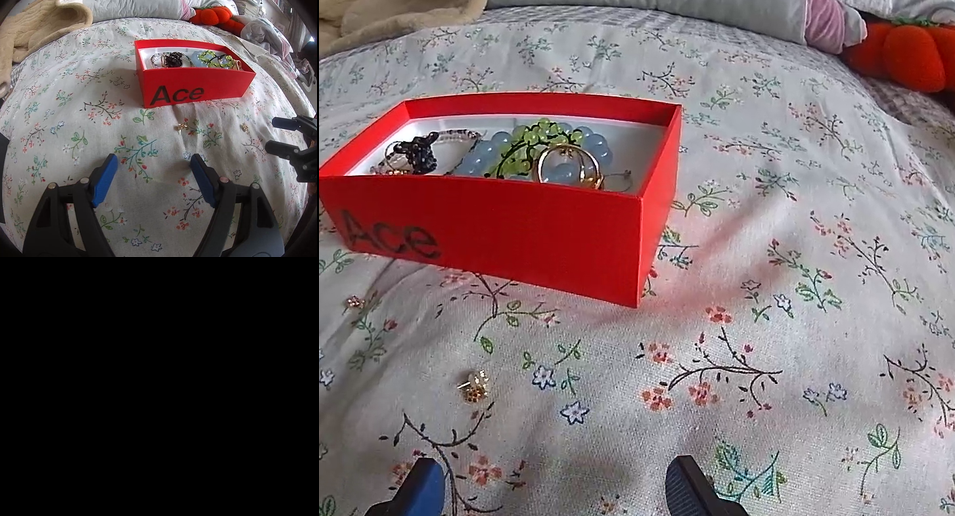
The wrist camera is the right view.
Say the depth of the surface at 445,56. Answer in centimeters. 43.9 cm.
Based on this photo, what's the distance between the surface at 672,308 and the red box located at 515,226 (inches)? 2.9 in.
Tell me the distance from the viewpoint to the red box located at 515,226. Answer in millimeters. 156 mm.
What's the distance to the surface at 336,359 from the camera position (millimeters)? 145 mm.
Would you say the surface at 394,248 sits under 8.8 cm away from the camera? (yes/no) No.
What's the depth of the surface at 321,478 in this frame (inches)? 3.8 in.
